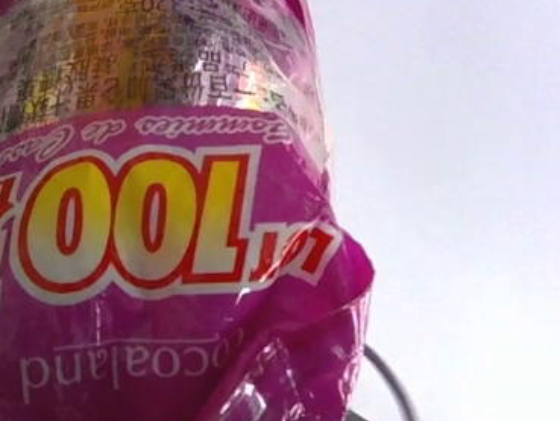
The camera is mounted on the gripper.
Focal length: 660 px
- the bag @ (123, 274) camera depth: 2.9 inches
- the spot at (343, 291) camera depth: 3.3 inches
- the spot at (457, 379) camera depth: 31.5 inches
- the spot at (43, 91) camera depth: 3.4 inches
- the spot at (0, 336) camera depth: 2.8 inches
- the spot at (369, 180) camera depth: 31.8 inches
